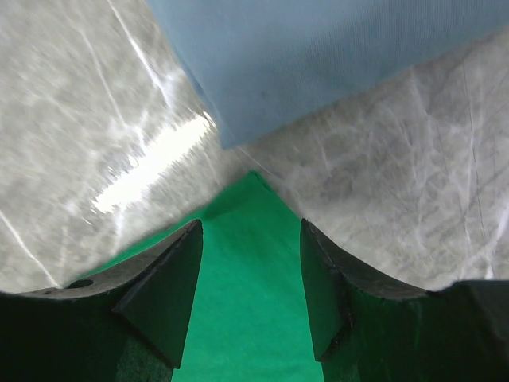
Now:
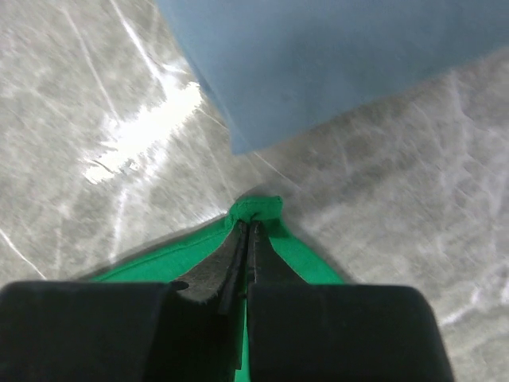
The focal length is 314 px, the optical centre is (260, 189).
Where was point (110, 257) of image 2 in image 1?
[111, 254]
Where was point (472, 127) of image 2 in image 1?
[435, 125]
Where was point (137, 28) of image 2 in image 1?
[141, 44]
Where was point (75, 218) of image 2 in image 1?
[81, 216]
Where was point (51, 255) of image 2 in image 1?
[57, 252]
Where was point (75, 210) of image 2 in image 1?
[82, 208]
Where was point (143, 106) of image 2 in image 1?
[145, 110]
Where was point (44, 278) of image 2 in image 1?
[49, 276]
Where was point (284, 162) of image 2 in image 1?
[270, 160]
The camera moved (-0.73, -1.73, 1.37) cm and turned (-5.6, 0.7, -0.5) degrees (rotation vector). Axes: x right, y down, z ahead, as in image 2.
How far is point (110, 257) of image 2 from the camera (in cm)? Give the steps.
Match in image 1: (111, 254)
Lens distortion: small
With the camera's turn undone = (111, 254) rotated by (5.6, -0.7, 0.5) degrees = (108, 222)
Shift in y = 222 - 257 = -35 px
Pixels from centre = 222 - 189 = 33 px
Depth = (focal length * move down - pixels from centre * move ahead) / shift = (314 * (-1.73) - 33 * 1.37) / (-35) = (-543.22 - 45.21) / (-35) = -588.43 / (-35) = 16.8 cm
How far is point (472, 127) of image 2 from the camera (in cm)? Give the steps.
Match in image 1: (435, 125)
Lens distortion: small
With the camera's turn undone = (435, 125) rotated by (5.6, -0.7, 0.5) degrees = (435, 94)
Shift in x = 435 - 472 = -37 px
Pixels from centre = 435 - 260 = 175 px
Depth = (focal length * move right - pixels from centre * move ahead) / shift = (314 * (-0.73) - 175 * 1.37) / (-37) = (-229.22 - 239.75) / (-37) = -468.97 / (-37) = 12.7 cm
